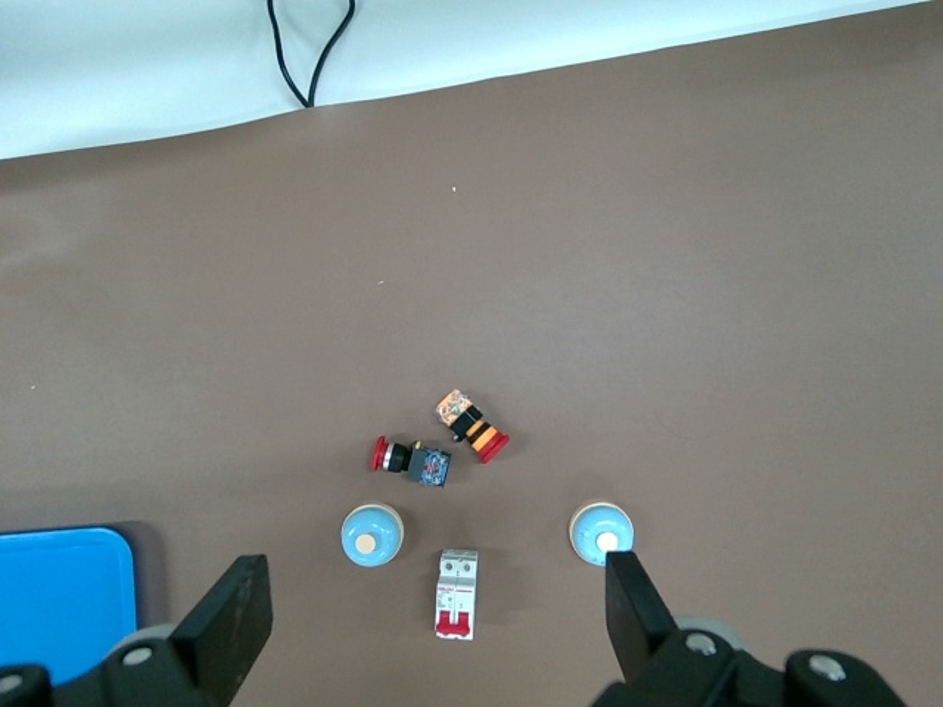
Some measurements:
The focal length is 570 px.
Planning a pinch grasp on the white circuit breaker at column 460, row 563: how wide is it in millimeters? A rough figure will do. Approximately 36 mm.
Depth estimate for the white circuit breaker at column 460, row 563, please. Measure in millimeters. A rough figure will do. Roughly 557 mm from the viewpoint.
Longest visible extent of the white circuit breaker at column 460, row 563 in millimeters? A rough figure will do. 82 mm, roughly.
